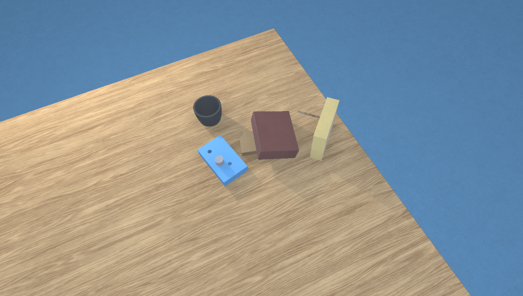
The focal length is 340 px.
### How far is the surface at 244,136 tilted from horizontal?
0 deg.

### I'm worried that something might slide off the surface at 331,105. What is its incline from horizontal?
0 deg.

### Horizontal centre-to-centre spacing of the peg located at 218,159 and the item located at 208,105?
14.2 centimeters.

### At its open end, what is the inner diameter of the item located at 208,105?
5.7 centimeters.

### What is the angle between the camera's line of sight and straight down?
31 deg.

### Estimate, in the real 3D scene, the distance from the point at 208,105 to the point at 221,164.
17.7 centimeters.

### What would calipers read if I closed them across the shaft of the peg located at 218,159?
1.9 centimeters.

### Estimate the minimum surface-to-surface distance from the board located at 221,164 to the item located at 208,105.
4.0 centimeters.

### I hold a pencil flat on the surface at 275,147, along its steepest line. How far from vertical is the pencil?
77 deg.

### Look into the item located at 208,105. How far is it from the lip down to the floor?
4.4 centimeters.

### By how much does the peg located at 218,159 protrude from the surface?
1.5 centimeters.

